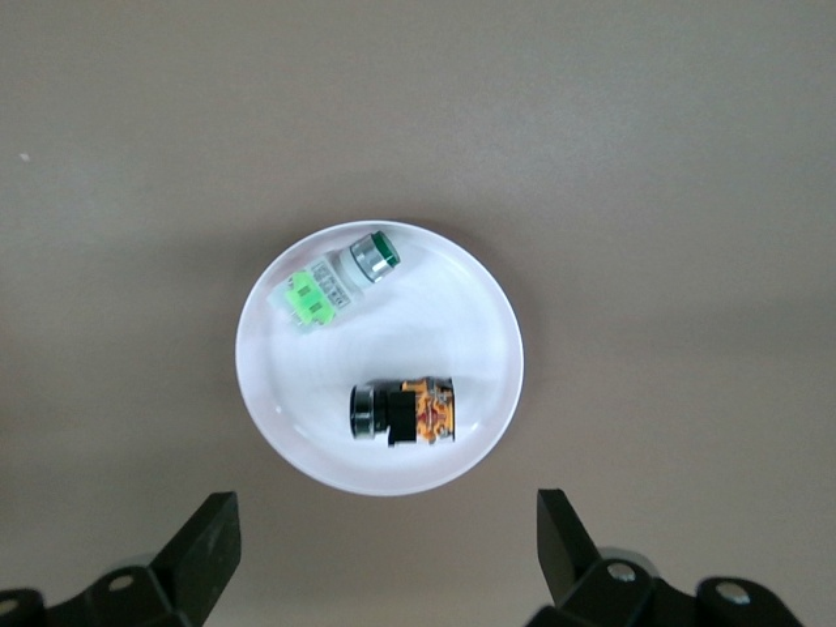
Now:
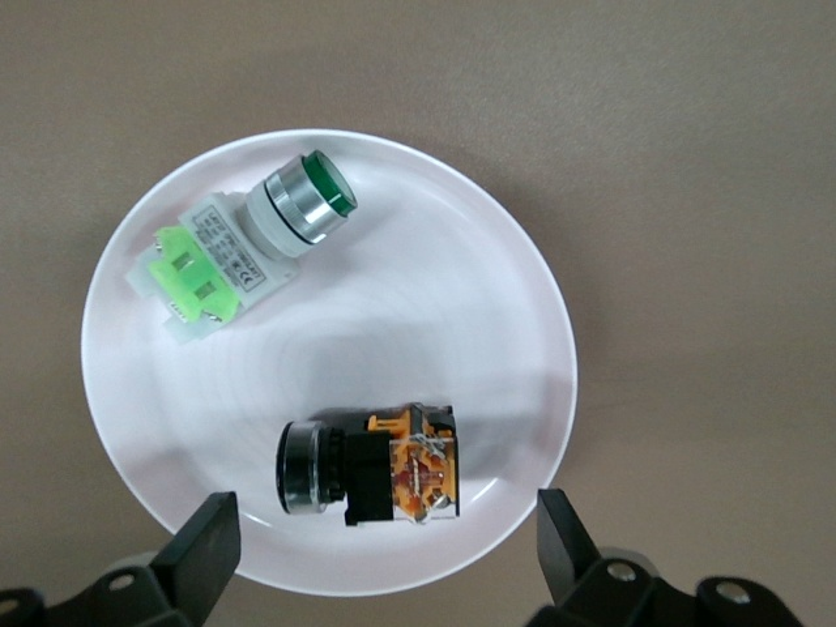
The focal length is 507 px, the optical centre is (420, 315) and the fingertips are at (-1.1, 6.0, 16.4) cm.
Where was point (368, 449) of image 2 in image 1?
[403, 400]
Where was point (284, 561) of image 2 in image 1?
[347, 472]
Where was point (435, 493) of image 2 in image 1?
[441, 427]
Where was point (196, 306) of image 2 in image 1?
[309, 316]
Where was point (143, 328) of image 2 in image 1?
[273, 327]
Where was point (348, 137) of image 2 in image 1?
[397, 225]
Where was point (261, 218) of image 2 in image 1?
[349, 268]
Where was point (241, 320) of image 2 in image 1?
[326, 324]
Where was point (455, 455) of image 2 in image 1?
[452, 404]
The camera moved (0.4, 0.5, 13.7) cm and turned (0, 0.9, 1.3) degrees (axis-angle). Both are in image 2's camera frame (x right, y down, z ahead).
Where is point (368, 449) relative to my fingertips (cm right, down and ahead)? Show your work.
Match in image 1: (403, 400)
Lens distortion: small
With the camera's turn undone = (403, 400) rotated by (0, -0.9, -1.3) degrees = (397, 401)
Parallax in y = 401 − 449 = -48 px
Pixels from centre = 401 − 315 = 86 px
Depth = (focal length × move down − pixels from centre × move ahead) / parallax = (507 × 0.5 − 86 × 13.7) / (-48) = (253.5 − 1178.2) / (-48) = -924.7 / (-48) = 19.3 cm
Right of the camera = (x − centre x) × depth / focal length = (368 − 420) × 19.3 / 507 = -2.0 cm
Down from the camera = (y − centre y) × depth / focal length = (449 − 315) × 19.3 / 507 = 5.1 cm
From the fingertips = (right, down, depth) − fingertips = (-2.0, 5.1, 19.3) − (-1.1, 6.0, 16.4) = (-0.9, -0.9, 2.9) cm
Between the fingers? no
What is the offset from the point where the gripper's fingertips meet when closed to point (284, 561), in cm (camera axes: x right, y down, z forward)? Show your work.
Match in image 1: (347, 472)
Lens distortion: small
With the camera's turn undone = (347, 472) rotated by (0, -0.9, -1.3) degrees = (342, 474)
Parallax in y = 474 − 561 = -87 px
Pixels from centre = 474 − 315 = 159 px
Depth = (focal length × move down − pixels from centre × move ahead) / parallax = (507 × 0.5 − 159 × 13.7) / (-87) = (253.5 − 2178.3) / (-87) = -1924.8 / (-87) = 22.1 cm
Right of the camera = (x − centre x) × depth / focal length = (284 − 420) × 22.1 / 507 = -5.9 cm
Down from the camera = (y − centre y) × depth / focal length = (561 − 315) × 22.1 / 507 = 10.7 cm
From the fingertips = (right, down, depth) − fingertips = (-5.9, 10.7, 22.1) − (-1.1, 6.0, 16.4) = (-4.8, 4.7, 5.7) cm
Between the fingers? no
